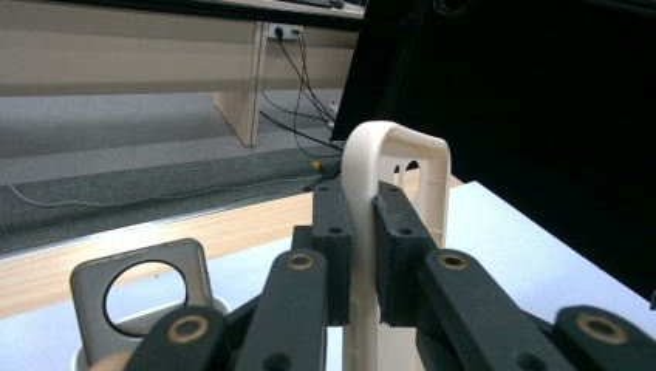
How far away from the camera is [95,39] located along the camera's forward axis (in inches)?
48.84

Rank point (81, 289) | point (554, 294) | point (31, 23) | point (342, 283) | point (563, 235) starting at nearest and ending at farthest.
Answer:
point (342, 283) → point (81, 289) → point (554, 294) → point (563, 235) → point (31, 23)

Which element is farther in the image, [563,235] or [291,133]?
[291,133]

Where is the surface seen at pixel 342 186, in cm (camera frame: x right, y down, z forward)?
(0.5, 0.0, 11.1)

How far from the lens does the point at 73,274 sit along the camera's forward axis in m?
0.20

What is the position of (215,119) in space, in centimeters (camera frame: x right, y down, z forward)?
(-67.2, -39.9, 202.4)

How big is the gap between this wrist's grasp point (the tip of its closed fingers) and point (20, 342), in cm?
35.2

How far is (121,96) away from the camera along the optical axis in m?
2.03

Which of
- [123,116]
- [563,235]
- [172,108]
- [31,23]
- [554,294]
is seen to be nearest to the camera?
[554,294]

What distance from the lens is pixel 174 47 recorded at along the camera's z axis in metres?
1.38

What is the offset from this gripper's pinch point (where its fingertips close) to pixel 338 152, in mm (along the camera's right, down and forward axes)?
(55, -205, 1865)

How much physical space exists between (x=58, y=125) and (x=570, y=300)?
2.12 meters

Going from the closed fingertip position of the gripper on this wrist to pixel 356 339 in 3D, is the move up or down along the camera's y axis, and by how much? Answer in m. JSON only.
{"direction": "down", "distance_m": 0.037}

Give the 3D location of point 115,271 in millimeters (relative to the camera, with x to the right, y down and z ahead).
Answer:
(-138, 56, 217)

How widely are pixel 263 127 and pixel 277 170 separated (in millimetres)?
459

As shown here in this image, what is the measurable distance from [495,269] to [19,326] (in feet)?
1.81

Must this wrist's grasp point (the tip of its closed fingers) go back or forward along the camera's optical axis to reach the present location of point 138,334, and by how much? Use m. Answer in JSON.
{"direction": "forward", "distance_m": 0.116}

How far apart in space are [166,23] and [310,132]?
3.287 ft

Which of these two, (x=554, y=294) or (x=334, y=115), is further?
(x=334, y=115)

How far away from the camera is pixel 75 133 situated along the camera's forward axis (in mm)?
1639

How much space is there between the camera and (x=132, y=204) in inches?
52.55

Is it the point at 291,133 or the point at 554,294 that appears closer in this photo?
the point at 554,294

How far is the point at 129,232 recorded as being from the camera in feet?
1.42

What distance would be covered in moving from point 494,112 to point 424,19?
1.526ft

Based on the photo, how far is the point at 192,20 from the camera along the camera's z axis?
135.1 cm

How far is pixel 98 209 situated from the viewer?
1282 millimetres

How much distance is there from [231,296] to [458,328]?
1.141 ft
